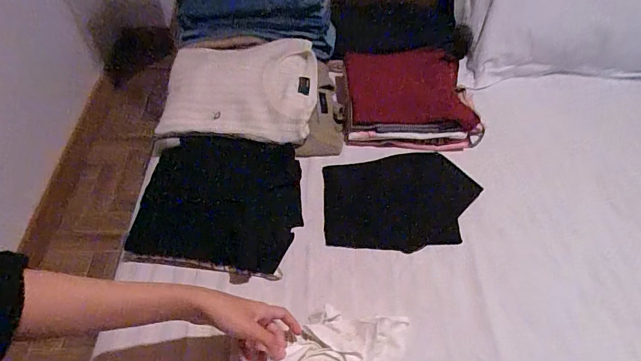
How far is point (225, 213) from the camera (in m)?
0.629
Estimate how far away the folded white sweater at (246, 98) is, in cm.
75.7
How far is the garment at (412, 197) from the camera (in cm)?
66.6
